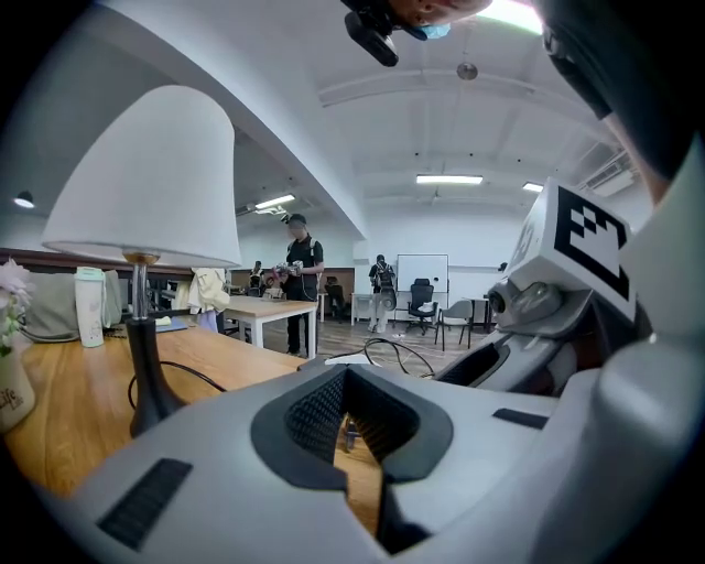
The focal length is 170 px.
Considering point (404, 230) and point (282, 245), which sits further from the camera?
point (282, 245)

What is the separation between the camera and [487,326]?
3.076 metres

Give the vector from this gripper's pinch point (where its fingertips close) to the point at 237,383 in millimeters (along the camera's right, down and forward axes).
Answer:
(-201, 122, 118)

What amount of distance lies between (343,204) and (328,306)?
8.418ft

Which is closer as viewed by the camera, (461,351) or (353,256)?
(461,351)

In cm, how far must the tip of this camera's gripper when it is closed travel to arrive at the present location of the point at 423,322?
374.4

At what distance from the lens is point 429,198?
3486 millimetres

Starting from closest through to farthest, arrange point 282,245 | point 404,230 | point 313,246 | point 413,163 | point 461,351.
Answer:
point 313,246 → point 461,351 → point 413,163 → point 404,230 → point 282,245

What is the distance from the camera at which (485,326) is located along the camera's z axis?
3.158 meters

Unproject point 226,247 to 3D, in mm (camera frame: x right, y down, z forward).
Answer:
(-107, -31, 124)

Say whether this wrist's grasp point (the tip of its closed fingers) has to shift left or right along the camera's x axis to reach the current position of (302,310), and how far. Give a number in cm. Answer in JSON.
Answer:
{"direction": "left", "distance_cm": 41.4}

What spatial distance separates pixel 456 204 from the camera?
347.3 centimetres

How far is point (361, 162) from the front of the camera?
117.89 inches

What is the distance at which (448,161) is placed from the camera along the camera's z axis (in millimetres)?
2498

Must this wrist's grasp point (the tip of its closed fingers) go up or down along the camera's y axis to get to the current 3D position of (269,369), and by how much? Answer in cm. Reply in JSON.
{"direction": "down", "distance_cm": 12.4}

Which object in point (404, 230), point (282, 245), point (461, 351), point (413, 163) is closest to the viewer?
point (461, 351)

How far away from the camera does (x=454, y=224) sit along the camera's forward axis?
3510 mm

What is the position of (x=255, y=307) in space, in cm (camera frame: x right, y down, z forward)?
(-67.8, 18.3, 109.6)

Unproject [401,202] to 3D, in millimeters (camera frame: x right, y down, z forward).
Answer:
(1316, -2039, 3866)

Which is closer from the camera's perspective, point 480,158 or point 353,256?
point 480,158

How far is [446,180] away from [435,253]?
170.9 centimetres

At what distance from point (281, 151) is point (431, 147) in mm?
2687

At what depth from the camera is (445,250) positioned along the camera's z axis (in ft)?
11.772

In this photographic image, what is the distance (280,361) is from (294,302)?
1.290 meters

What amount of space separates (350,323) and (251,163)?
412.2cm

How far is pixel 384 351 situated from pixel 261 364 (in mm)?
2203

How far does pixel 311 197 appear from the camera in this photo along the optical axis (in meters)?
3.932
